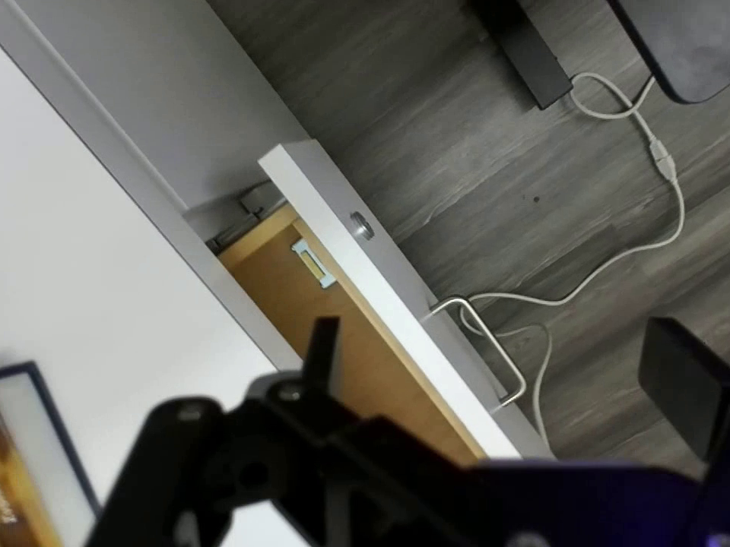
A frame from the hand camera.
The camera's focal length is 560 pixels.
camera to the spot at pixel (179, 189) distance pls Approximately 35.9 cm.
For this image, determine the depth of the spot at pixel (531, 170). Approximately 109.5 cm.
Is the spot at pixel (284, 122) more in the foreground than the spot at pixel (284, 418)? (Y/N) N.
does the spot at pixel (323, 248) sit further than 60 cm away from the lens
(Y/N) N.
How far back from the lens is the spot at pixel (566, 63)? Approximately 104.7 cm.
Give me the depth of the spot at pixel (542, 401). Approximately 121.3 cm.
